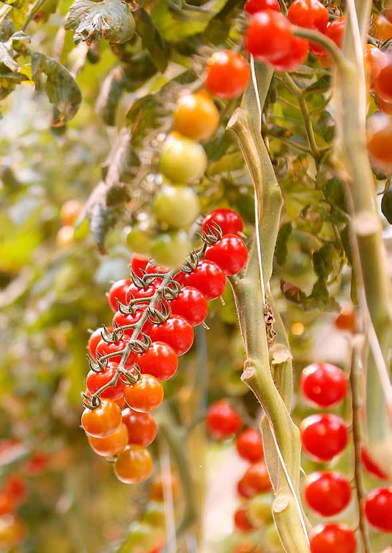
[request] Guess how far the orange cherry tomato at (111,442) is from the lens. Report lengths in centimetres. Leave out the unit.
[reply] 63.3
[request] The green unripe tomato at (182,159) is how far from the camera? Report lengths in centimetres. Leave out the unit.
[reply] 51.8
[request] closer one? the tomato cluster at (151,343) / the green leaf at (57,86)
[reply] tomato cluster
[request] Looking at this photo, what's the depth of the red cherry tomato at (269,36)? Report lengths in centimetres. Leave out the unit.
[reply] 52.3
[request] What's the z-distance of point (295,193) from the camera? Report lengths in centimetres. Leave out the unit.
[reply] 78.0
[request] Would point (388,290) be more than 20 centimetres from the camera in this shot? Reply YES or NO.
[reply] YES.
